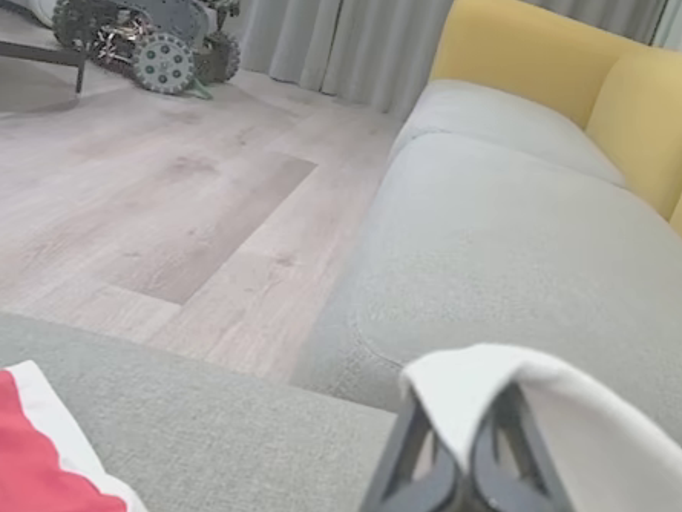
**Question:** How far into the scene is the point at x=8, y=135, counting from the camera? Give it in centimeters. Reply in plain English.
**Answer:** The camera is separated from the point at x=8, y=135 by 191.8 centimeters.

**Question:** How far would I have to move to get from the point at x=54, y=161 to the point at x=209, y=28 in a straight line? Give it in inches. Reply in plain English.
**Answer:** A string stretched from the point at x=54, y=161 to the point at x=209, y=28 would measure 53.0 inches.

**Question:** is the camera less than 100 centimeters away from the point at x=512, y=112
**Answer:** No

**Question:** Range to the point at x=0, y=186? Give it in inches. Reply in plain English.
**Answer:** The point at x=0, y=186 is at a depth of 64.0 inches.

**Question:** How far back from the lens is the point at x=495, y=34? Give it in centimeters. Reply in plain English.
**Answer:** Relative to the camera, the point at x=495, y=34 sits at a depth of 269.6 centimeters.

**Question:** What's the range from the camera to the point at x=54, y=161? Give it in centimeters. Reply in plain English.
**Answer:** Seen from the camera, the point at x=54, y=161 lies at a depth of 182.6 centimeters.

